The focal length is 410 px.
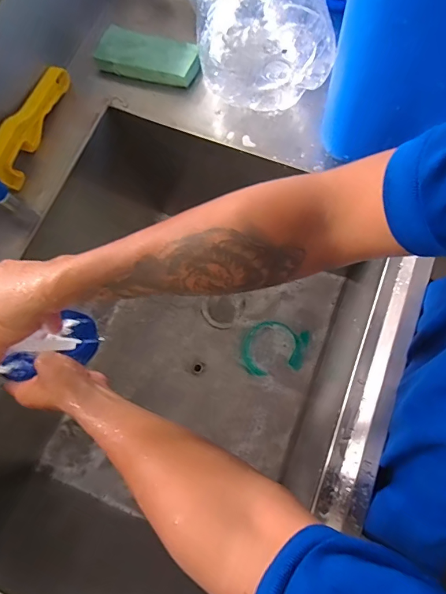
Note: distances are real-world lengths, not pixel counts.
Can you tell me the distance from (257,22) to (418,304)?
375mm

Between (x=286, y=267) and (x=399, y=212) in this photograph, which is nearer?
(x=399, y=212)

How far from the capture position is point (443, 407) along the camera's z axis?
0.30 meters

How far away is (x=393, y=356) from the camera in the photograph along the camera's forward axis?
487 millimetres

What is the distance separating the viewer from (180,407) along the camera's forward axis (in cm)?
86.9

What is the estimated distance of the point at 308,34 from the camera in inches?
17.80

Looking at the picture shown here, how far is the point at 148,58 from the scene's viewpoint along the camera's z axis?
0.59m

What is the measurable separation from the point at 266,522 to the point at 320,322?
63.4 centimetres

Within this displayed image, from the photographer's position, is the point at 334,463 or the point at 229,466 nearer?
the point at 229,466

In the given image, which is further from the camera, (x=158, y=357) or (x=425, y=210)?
(x=158, y=357)

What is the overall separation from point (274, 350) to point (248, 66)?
0.56 meters

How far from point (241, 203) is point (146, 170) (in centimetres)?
57.8

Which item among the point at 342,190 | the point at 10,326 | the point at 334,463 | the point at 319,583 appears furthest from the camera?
the point at 334,463

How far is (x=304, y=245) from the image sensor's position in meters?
0.30

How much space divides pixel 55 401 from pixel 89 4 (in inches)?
26.94

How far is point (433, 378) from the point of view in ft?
1.07

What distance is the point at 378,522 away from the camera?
0.43 m

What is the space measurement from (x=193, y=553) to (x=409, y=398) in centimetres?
23.3

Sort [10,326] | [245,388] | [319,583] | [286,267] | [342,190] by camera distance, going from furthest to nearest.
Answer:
1. [245,388]
2. [10,326]
3. [286,267]
4. [342,190]
5. [319,583]

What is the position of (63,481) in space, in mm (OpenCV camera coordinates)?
(-307, 354, 843)

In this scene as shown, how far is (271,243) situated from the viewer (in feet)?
0.97

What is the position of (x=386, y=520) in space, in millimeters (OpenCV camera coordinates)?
(164, 218, 407)

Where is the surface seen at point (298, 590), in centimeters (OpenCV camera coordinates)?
(4.2, 15.6, 22.8)
